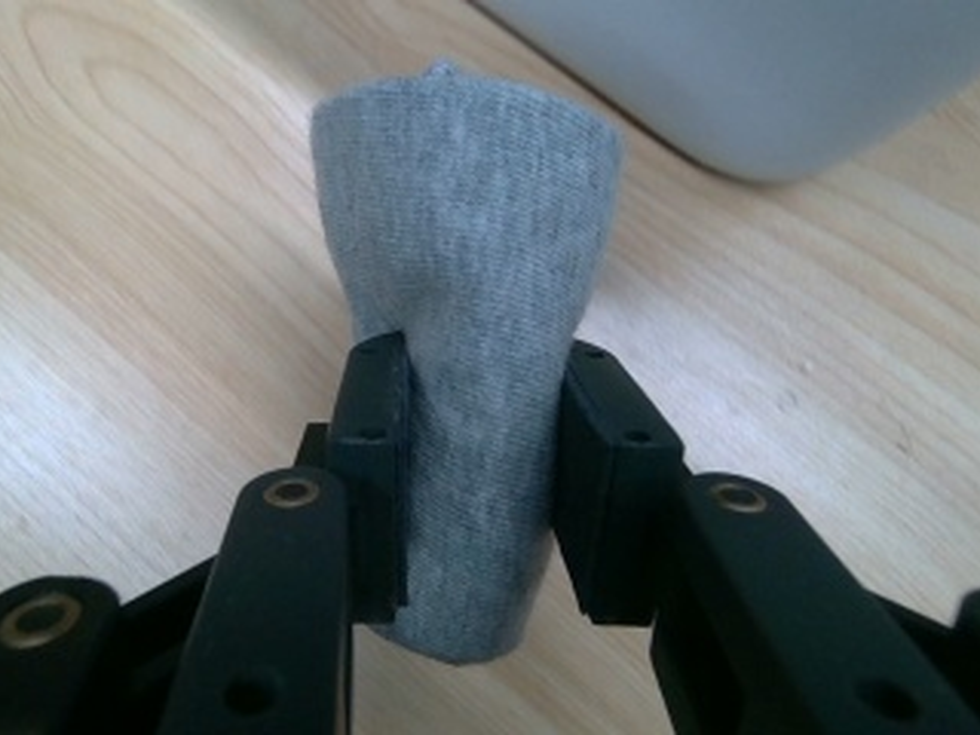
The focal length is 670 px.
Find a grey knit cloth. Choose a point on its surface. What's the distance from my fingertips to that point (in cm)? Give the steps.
Where the fingertips would meet: pixel (474, 406), depth: about 11.2 cm
Grey knit cloth: pixel (463, 163), depth: about 8.0 cm
Ahead = object depth - fingertip depth = 8.0 - 11.2 = -3.2 cm
Right of the fingertips: about -0.4 cm
Down from the fingertips: about -3.1 cm
Total distance = sqrt(ahead^2 + right^2 + down^2) = sqrt((-3.2)^2 + (-0.4)^2 + (-3.1)^2) = 4.5 cm
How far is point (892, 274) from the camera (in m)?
0.160
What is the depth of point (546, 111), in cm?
7.9
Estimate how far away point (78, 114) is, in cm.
15.6
